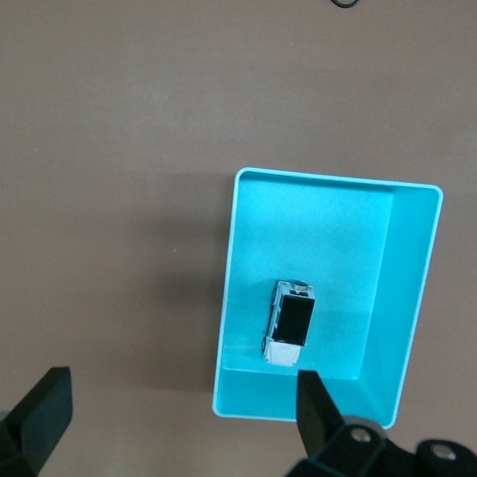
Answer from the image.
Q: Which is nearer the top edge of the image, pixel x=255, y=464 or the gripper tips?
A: the gripper tips
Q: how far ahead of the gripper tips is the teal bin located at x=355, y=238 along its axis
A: approx. 15 in
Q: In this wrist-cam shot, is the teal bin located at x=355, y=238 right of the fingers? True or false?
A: true
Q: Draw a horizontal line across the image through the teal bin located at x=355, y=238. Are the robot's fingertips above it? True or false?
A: false
